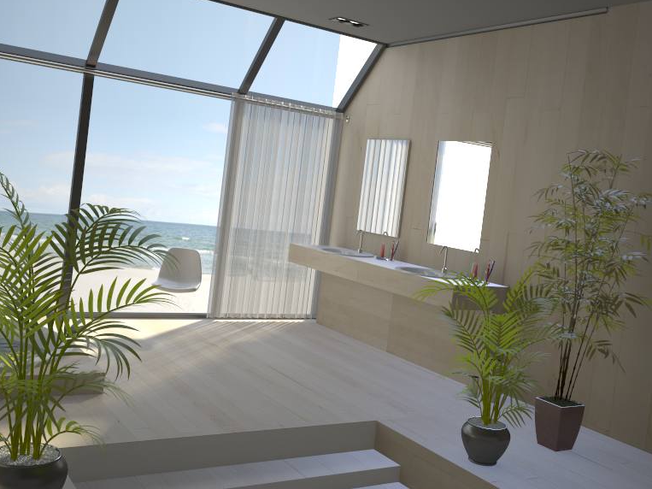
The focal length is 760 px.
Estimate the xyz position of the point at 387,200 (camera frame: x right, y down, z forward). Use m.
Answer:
(0.56, -0.40, 6.84)

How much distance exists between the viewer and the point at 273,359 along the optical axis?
19.1 ft

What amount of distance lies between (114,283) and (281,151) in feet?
15.0

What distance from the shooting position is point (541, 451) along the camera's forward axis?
14.0 ft

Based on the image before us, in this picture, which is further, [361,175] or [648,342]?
[361,175]

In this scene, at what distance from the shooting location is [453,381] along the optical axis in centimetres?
573

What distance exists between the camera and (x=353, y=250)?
7315 millimetres

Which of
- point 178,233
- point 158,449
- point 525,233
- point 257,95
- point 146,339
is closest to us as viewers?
point 158,449

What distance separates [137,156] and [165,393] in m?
12.7

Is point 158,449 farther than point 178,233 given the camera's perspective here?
No

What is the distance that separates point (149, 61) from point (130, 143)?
6.02 ft

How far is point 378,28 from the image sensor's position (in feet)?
21.1

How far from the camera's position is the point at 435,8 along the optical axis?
5.51 meters

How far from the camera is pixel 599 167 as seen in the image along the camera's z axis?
13.5 ft

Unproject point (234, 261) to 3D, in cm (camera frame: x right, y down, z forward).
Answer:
(-85, 15, 716)

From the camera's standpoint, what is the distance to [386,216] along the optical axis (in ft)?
22.4

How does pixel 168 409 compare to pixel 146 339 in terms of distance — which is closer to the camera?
pixel 168 409

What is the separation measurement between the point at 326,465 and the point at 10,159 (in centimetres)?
1348

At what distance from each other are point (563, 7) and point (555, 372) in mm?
2487

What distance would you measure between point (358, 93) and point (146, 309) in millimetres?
10989

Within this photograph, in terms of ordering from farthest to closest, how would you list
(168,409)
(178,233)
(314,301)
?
(178,233) → (314,301) → (168,409)

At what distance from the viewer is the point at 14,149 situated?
1571 cm

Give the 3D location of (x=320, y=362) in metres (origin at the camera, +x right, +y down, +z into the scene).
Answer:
(-0.04, 0.91, 5.90)
